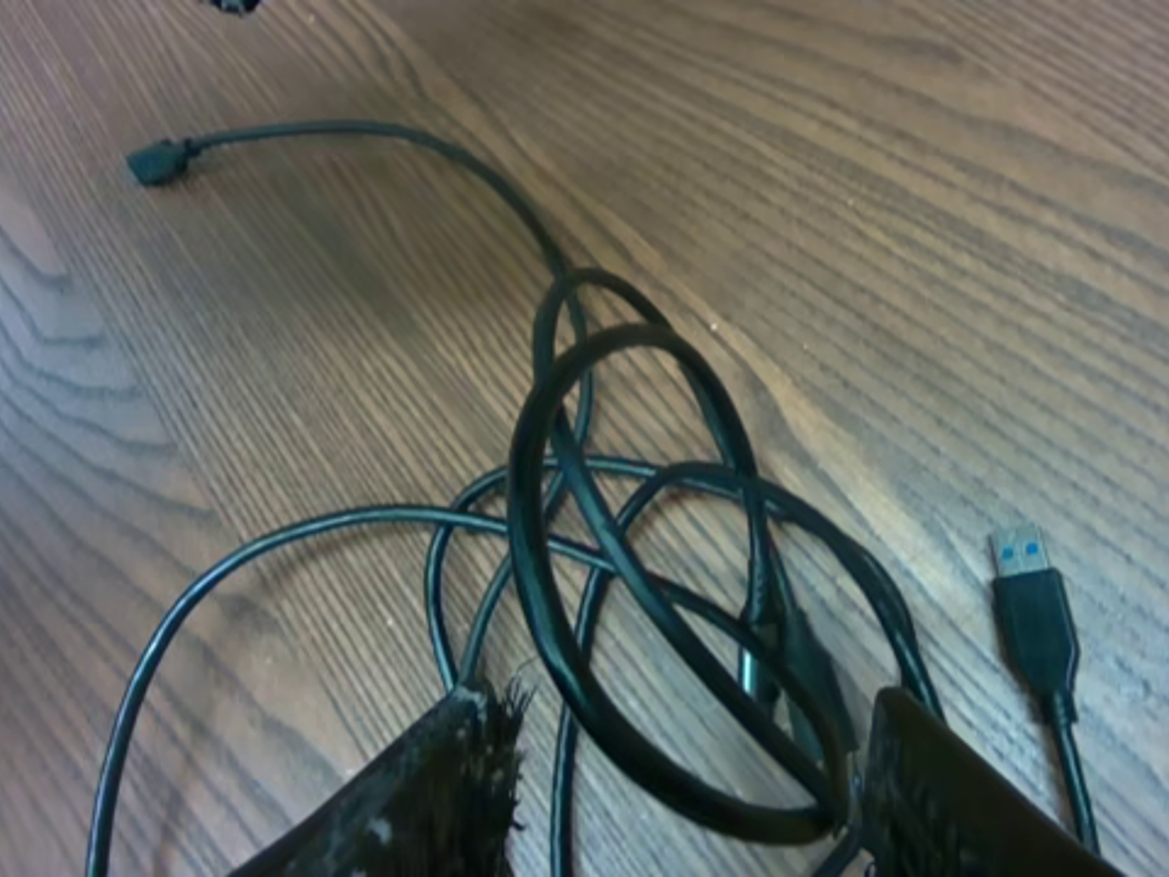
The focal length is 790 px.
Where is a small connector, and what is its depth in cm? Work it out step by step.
Position in the image: (161, 159)
Edge pixels: (133, 176), (192, 147)
Size in the image = √((192 - 133)² + (176 - 147)²) = 66 px
Real size ≈ 2.7 cm
Depth = focal length × real size / size in the image = 790 × 2.7 / 66 = 32.3 cm
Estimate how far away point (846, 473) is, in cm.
22.1
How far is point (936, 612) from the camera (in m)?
0.205
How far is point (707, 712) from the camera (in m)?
0.208
